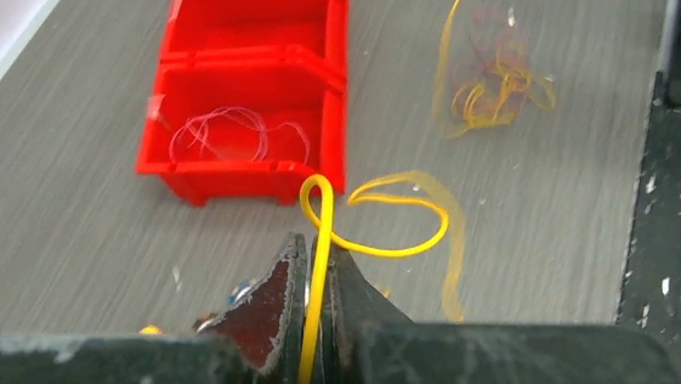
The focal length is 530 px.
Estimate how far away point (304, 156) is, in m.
0.530
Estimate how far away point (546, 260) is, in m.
0.459
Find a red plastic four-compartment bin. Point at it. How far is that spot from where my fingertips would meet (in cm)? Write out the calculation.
Where the fingertips would meet: at (313, 245), depth ≈ 14.9 cm
Red plastic four-compartment bin: at (244, 130), depth ≈ 55.3 cm
Forward = object depth - fingertip depth = 55.3 - 14.9 = 40.4 cm
Right of the fingertips ≈ -8.2 cm
Down from the fingertips ≈ -7.0 cm
Distance = √(forward² + right² + down²) = √(40.4² + (-8.2)² + (-7.0)²) = 41.8 cm
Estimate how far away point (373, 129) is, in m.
0.538
